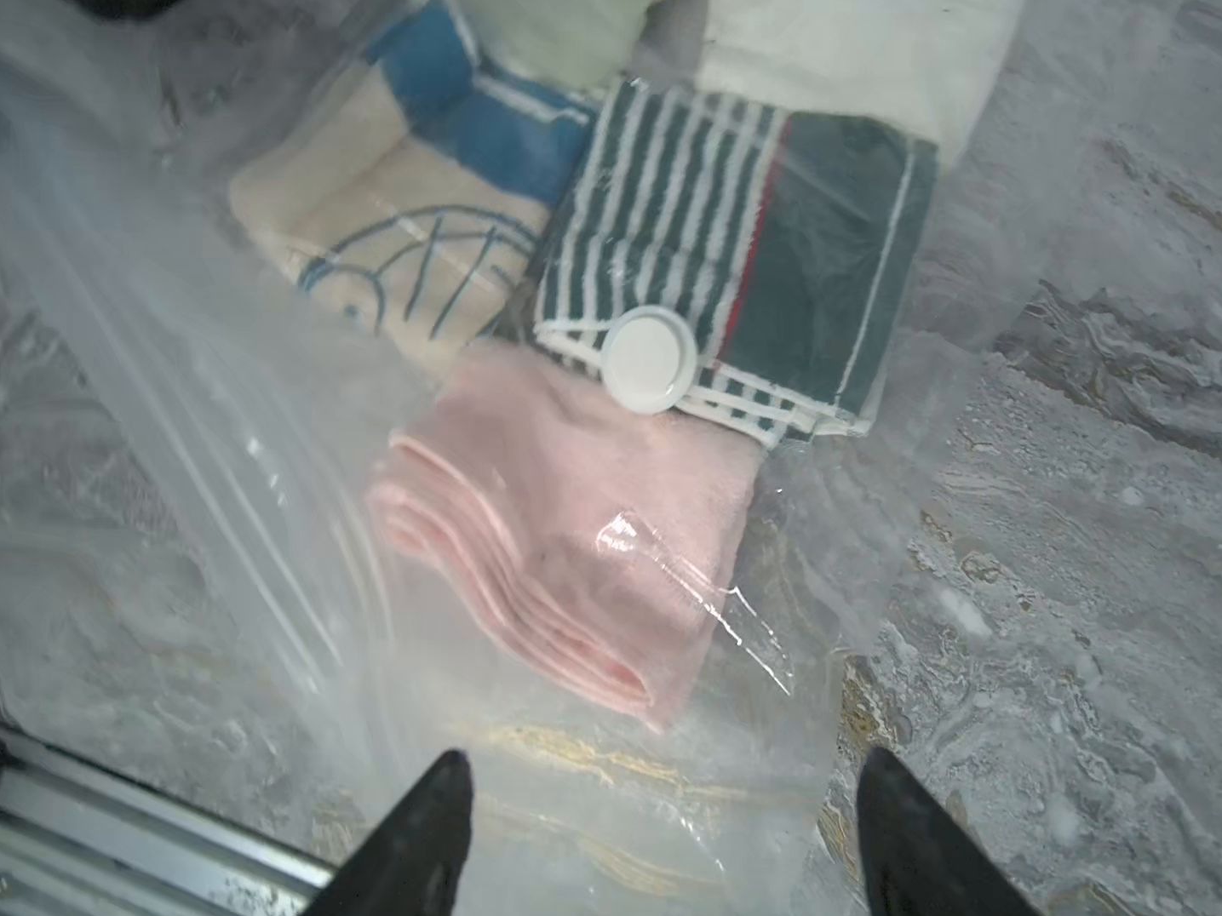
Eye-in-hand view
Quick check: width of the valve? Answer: Probably around 56 mm.
